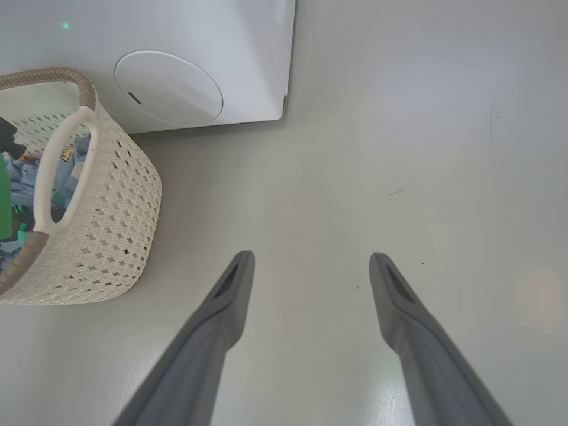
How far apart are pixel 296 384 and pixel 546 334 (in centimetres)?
22.0

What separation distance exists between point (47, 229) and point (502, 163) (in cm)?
40.1

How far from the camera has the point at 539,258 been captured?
0.244 metres

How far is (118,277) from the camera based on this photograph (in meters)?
0.294

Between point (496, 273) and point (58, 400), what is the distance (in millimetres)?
468

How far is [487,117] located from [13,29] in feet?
1.520

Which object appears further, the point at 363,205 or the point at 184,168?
the point at 184,168

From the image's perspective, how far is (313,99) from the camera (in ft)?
1.188

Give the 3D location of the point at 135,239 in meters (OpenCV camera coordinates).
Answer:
(-0.153, 0.027, 0.306)

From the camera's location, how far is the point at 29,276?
0.209m

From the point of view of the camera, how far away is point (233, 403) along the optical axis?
268 millimetres

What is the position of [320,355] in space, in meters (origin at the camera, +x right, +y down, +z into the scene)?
(0.034, 0.131, 0.263)

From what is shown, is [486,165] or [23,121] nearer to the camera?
[486,165]

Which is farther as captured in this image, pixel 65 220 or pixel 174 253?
pixel 174 253

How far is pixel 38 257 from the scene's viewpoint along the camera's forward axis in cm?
20.6

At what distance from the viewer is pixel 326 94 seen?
360mm

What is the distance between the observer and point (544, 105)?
0.287 m
